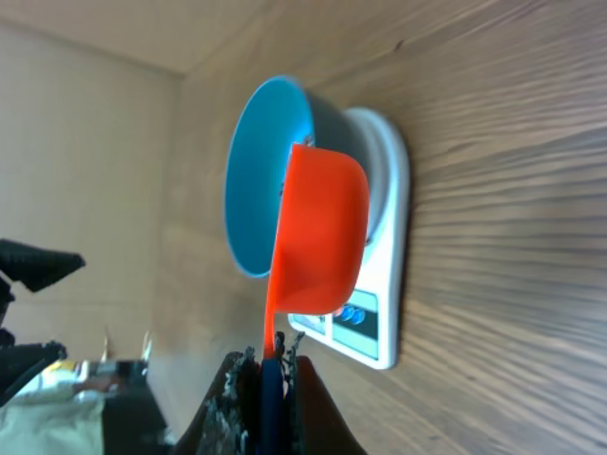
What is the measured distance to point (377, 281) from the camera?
331 millimetres

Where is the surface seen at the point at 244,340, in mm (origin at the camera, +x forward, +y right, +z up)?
(577, -83, -160)

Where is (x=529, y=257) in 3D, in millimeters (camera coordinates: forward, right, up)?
(253, 136, -18)

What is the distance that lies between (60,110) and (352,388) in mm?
893

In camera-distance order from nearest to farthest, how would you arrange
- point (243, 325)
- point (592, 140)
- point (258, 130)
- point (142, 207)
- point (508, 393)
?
1. point (592, 140)
2. point (508, 393)
3. point (258, 130)
4. point (243, 325)
5. point (142, 207)

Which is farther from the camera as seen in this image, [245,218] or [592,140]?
[245,218]

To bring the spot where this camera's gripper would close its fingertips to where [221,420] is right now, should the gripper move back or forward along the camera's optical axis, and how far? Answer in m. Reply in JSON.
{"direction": "back", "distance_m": 0.032}

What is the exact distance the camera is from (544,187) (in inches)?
9.85

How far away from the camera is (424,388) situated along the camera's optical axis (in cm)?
31.0

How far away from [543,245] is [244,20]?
0.628m

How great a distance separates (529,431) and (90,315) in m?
1.036

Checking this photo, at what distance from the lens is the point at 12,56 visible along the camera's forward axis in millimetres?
824

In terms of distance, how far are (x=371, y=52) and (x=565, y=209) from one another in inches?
9.50

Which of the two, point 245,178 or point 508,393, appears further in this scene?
point 245,178

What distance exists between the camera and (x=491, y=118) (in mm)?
284

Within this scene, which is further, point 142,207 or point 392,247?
point 142,207

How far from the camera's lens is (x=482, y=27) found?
0.296 metres

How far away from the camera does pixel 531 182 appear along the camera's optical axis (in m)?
0.257

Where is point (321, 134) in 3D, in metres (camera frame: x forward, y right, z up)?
(0.281, 0.012, 0.063)

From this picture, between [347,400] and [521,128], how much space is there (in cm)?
26.9

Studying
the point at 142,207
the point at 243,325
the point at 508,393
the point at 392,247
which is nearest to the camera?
the point at 508,393

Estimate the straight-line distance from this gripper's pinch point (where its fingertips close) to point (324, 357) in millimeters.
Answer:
337

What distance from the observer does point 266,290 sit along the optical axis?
1.770 ft

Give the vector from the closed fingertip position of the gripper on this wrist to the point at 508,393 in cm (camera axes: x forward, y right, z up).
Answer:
(16.1, 13.0, -6.7)

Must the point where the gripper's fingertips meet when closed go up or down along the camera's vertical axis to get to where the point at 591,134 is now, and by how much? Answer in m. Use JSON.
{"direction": "up", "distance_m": 0.085}

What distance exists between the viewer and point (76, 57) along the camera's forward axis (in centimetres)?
88.9

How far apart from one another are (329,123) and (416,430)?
23.7 centimetres
